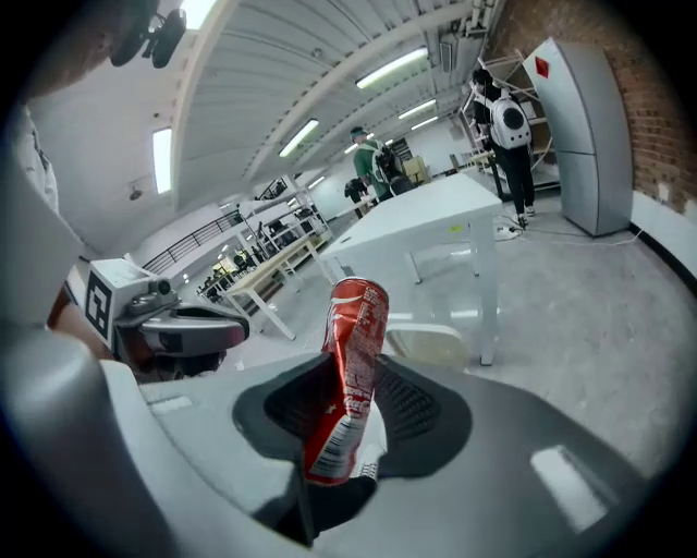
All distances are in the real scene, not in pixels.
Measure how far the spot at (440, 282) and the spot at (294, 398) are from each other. roughly 1.344 metres
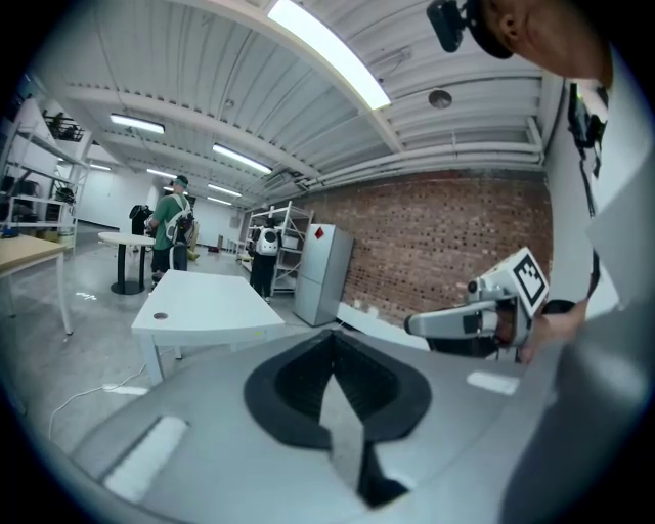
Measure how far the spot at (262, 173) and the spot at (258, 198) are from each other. roughly 1.506 metres
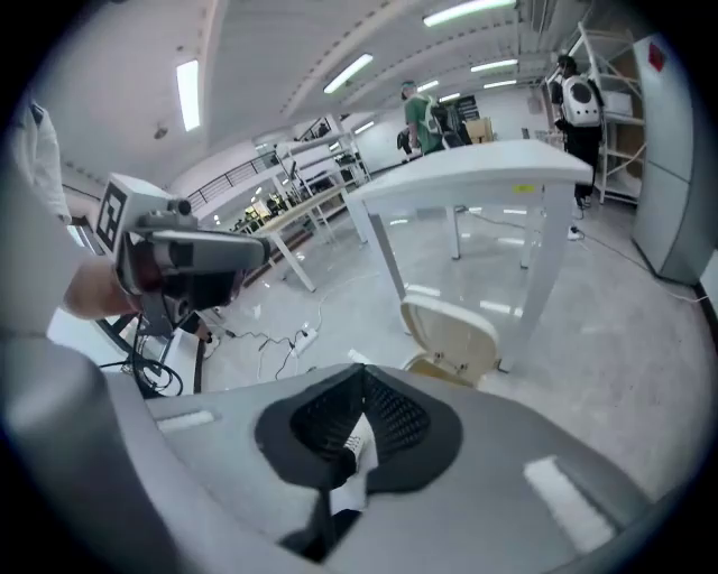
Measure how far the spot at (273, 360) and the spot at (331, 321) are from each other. roughly 0.545 metres
